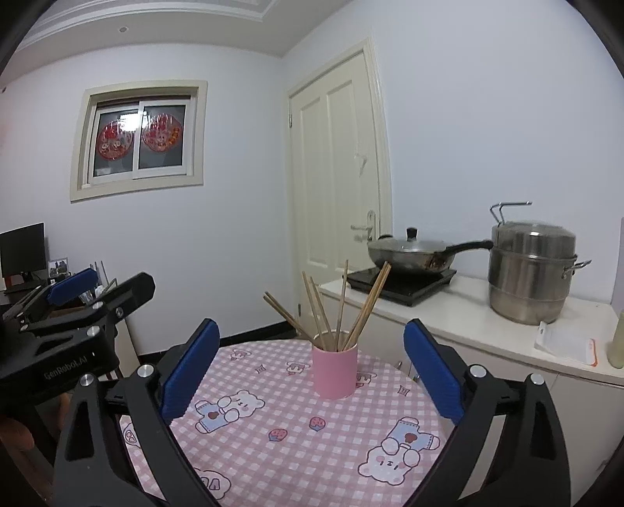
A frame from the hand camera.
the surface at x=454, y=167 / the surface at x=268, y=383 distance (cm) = 98.6
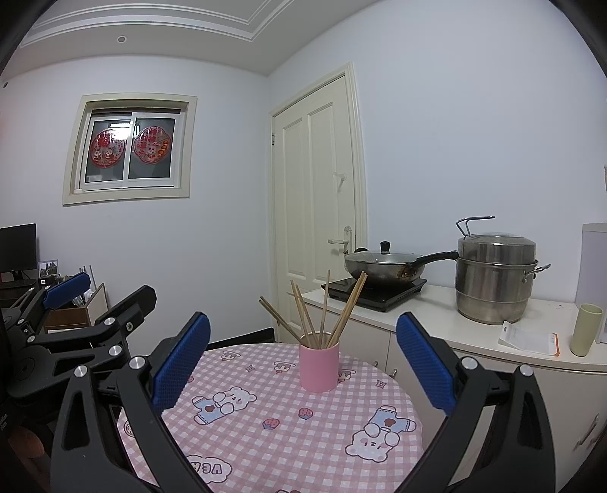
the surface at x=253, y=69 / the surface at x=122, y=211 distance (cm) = 171.9
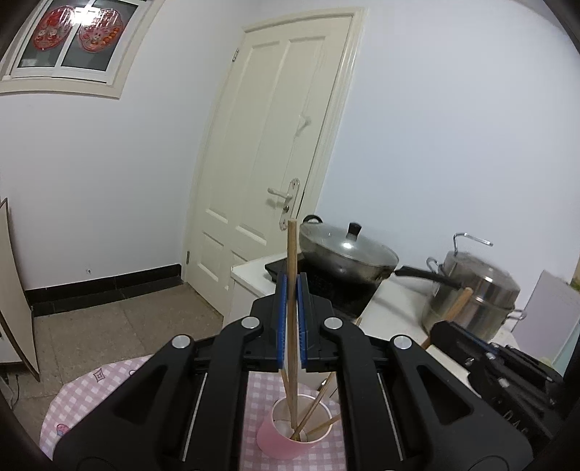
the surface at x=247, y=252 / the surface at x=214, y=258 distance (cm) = 33.0
